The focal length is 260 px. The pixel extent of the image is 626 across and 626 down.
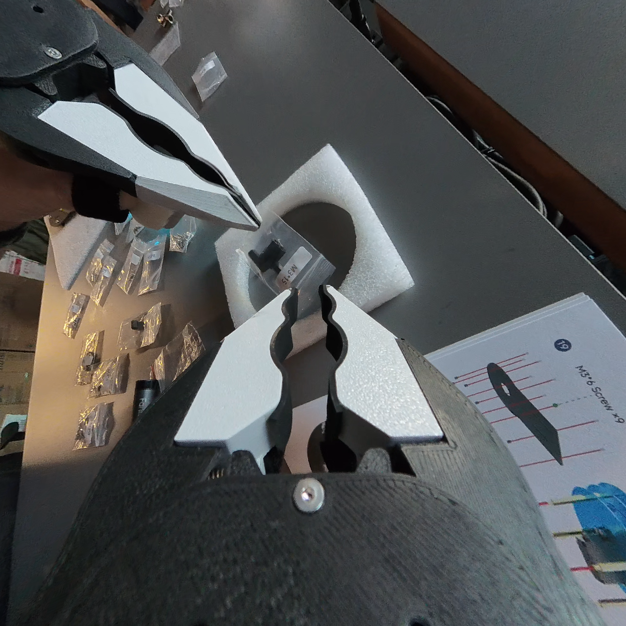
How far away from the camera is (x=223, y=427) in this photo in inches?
2.62

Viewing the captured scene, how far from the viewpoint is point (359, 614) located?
3.8cm

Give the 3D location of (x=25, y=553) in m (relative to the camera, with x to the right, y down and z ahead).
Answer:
(-0.310, 0.259, 0.283)

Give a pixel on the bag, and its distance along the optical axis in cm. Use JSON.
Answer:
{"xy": [288, 257], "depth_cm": 17.1}

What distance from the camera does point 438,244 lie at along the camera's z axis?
0.463 ft

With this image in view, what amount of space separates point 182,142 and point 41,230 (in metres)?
1.99

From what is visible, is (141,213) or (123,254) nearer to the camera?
(141,213)

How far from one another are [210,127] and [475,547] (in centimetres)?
37.3

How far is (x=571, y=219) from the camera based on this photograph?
0.12 meters

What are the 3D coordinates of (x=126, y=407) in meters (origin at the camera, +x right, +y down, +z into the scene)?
(-0.178, 0.090, 0.250)

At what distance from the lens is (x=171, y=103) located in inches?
5.70

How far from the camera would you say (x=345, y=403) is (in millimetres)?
72

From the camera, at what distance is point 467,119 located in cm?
16.2

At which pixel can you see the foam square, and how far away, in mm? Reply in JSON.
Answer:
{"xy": [355, 210], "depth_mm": 156}

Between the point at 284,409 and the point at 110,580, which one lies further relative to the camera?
the point at 284,409

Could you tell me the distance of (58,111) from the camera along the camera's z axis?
11.7cm

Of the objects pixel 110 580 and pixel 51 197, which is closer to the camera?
pixel 110 580

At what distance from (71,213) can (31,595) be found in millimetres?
511

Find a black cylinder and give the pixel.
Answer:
(145,396)

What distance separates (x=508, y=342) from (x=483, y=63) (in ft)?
0.53
